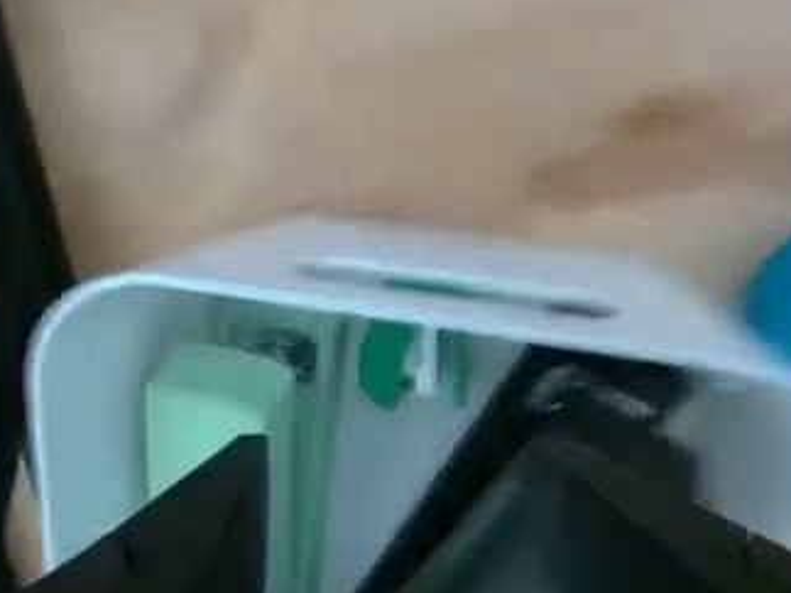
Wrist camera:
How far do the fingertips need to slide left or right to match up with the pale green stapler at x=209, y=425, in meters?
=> 0.036m to the left
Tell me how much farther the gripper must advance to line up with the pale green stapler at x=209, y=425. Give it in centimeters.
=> roughly 6.5cm
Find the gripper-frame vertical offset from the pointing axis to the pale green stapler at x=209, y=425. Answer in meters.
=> 0.028m down
